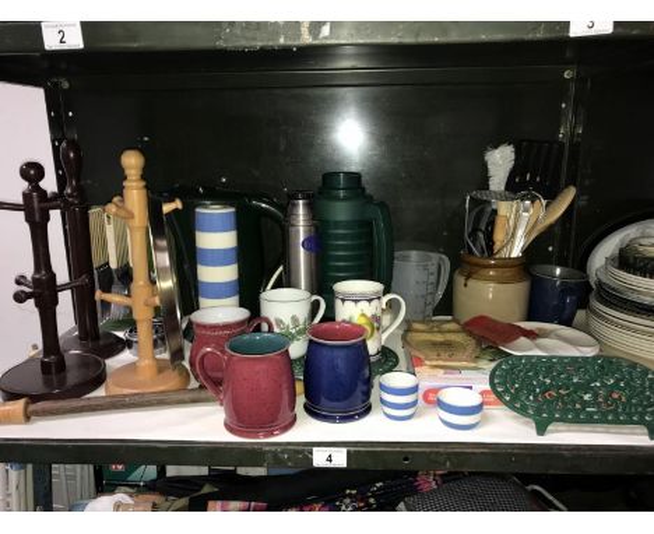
### Please, the length of the wooden stand @ (140, 290)?
Options: 21.8 inches | 6.0 inches | 11.5 inches | 41.5 inches
11.5 inches

### Nearer to camera: the stainless steel flask @ (301, 243), or the blue glazed mug @ (337, 372)?
Options: the stainless steel flask | the blue glazed mug
the blue glazed mug

### How wide is the blue glazed mug @ (337, 372) from the gripper's point of view?
Options: 2.9 inches | 11.5 inches | 5.7 inches
2.9 inches

### Edge to edge, how wide is the white mug @ (366, 309)?
Options: 1.9 inches | 3.5 inches | 1.0 inches | 6.4 inches
3.5 inches

